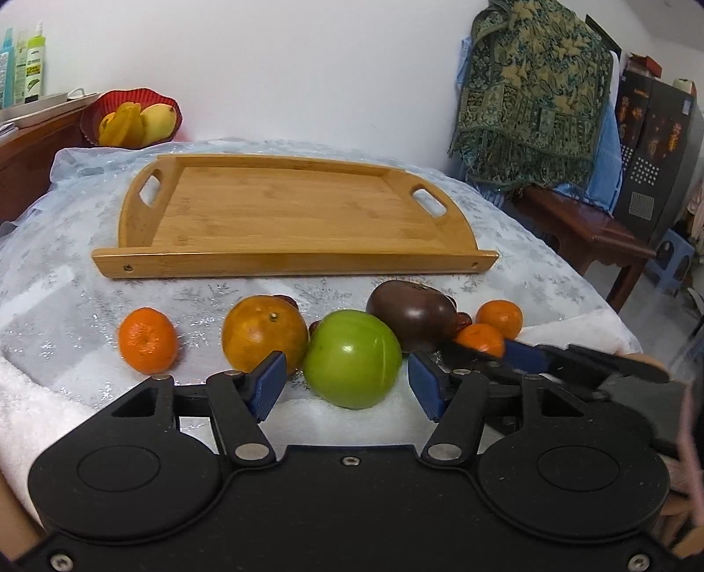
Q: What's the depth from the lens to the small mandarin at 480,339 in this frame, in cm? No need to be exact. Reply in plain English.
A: Its depth is about 20 cm.
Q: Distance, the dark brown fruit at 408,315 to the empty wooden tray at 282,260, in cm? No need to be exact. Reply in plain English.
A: Somewhere around 11 cm.
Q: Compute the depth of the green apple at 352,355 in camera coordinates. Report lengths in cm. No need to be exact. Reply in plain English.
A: It's about 17 cm away.
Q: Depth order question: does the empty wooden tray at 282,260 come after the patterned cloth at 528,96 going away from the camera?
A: No.
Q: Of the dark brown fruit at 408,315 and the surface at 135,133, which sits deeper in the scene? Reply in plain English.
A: The surface at 135,133 is further.
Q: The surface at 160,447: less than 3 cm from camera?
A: No.
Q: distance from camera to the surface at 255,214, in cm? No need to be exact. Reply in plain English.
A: 33 cm, roughly.
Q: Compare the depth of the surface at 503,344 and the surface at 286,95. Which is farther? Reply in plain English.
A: The surface at 286,95 is more distant.
